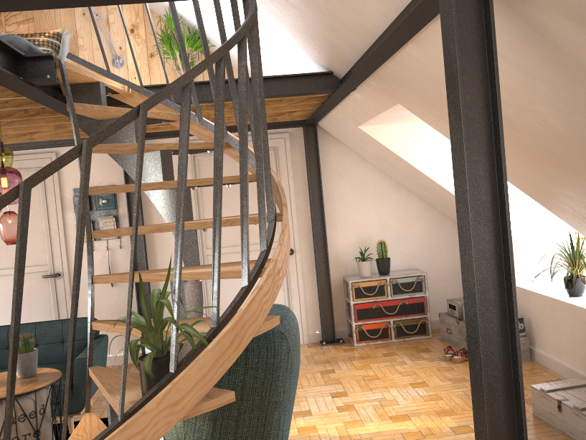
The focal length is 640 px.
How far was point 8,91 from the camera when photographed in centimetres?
376

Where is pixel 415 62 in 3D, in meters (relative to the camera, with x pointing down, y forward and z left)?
(-0.83, 3.34, -0.65)

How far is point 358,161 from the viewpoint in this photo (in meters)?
6.95

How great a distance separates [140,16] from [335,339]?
3.99m

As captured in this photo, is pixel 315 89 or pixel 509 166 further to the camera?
pixel 315 89

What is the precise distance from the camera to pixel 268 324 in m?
2.85

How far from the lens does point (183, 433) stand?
11.9 ft

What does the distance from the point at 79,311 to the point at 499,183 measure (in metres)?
5.58

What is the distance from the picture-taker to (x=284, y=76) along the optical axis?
4.48 meters

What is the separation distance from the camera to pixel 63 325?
5327 mm

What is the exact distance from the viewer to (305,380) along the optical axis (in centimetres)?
562

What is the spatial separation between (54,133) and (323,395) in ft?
10.9

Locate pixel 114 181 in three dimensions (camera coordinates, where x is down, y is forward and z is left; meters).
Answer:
(-0.40, 6.73, 1.89)

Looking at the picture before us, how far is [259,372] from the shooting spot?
3.56 metres

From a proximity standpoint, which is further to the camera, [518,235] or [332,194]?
[332,194]

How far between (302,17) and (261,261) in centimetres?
170

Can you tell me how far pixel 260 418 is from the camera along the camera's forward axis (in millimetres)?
3606

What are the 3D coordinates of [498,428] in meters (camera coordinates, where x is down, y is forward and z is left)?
(0.72, 2.20, -0.71)

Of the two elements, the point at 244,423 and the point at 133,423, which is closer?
the point at 133,423

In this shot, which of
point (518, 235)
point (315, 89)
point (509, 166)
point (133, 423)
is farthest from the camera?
point (518, 235)

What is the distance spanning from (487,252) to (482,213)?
13 cm

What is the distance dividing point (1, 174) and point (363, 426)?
117 inches

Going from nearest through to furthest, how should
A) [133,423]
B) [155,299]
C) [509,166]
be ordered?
[133,423]
[155,299]
[509,166]
